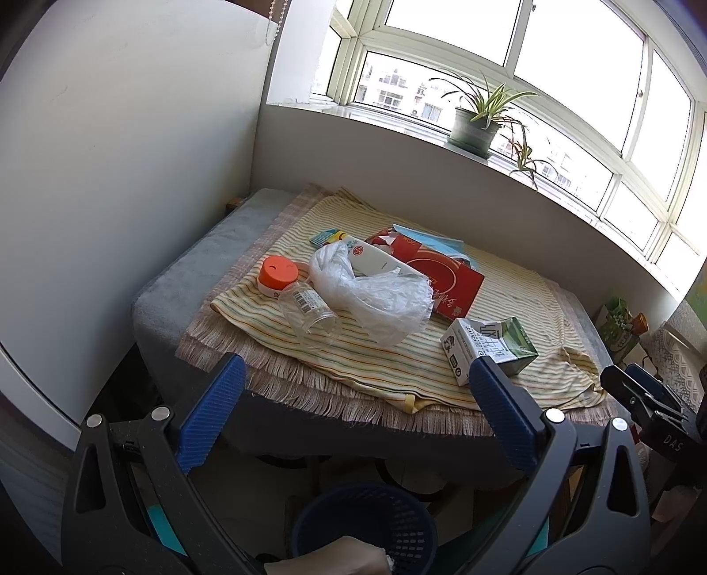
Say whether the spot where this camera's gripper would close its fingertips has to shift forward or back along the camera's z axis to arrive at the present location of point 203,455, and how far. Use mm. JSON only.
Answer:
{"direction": "back", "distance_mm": 62}

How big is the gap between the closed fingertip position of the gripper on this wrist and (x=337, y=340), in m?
0.150

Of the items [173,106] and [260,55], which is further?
[260,55]

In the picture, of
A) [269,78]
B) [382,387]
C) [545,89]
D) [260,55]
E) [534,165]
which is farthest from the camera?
[545,89]

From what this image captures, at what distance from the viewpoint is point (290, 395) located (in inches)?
9.27

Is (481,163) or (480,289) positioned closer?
(480,289)

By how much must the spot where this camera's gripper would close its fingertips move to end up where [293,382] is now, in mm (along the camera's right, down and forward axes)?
(-58, 62, 112)

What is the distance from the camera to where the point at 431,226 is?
584 mm

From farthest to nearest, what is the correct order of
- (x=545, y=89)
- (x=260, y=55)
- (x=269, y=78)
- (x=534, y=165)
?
1. (x=545, y=89)
2. (x=534, y=165)
3. (x=269, y=78)
4. (x=260, y=55)

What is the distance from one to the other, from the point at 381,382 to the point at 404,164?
17.45 inches

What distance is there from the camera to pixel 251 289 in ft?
1.006

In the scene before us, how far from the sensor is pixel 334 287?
0.295m

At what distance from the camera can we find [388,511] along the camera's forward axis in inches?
16.50

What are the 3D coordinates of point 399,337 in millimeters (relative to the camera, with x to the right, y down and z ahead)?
(45, 56, 265)

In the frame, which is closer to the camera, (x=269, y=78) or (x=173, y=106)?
(x=173, y=106)

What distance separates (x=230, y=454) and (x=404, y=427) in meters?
0.734

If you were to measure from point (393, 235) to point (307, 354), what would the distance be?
246 mm

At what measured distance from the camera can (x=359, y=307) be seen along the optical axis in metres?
0.280

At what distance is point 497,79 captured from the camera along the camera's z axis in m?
0.857

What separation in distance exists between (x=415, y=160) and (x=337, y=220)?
0.687 feet

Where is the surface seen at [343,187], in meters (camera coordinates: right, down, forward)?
(-0.025, -0.205, 0.577)

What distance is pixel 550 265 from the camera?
567 millimetres

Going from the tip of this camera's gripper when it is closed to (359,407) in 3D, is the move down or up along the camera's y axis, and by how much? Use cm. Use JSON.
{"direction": "down", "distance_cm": 8.3}

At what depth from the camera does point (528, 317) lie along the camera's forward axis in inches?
15.61

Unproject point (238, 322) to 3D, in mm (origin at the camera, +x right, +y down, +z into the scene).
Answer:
(-119, 43, 262)

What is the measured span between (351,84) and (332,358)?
121.4cm

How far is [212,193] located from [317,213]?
0.695ft
